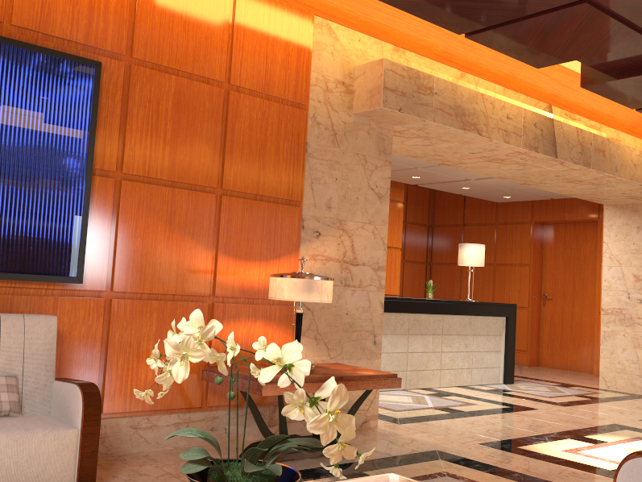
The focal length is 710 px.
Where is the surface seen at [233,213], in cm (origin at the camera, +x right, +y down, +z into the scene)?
(-66, -20, 537)

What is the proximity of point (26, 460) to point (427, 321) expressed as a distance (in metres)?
6.31

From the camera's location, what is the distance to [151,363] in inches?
79.1

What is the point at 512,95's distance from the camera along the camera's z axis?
781 centimetres

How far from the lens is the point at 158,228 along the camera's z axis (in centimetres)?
496

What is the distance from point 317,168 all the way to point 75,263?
2.25m

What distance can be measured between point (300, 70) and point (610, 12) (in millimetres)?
2365

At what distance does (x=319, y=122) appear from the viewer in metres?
6.00

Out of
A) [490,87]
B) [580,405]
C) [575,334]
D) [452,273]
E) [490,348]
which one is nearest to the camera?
[490,87]

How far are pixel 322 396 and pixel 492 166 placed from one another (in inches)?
267

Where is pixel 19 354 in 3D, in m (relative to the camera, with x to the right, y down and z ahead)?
(-1.71, 0.64, 4.05)

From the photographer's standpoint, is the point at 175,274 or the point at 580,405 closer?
the point at 175,274

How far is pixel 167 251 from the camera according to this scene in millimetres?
5006

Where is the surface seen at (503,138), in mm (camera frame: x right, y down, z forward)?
(1811, -1019, 7089)

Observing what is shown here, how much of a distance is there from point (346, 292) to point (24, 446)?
10.3 feet

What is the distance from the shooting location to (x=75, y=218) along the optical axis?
4.52m

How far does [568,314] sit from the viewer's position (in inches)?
514

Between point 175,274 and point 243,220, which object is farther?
point 243,220

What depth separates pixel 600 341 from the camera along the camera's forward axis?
35.4 ft

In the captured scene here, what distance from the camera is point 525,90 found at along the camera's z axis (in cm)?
794

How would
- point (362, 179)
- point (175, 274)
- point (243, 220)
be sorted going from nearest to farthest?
point (175, 274)
point (243, 220)
point (362, 179)

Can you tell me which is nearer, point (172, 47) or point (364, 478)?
point (364, 478)

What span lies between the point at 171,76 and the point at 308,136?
1.33 metres
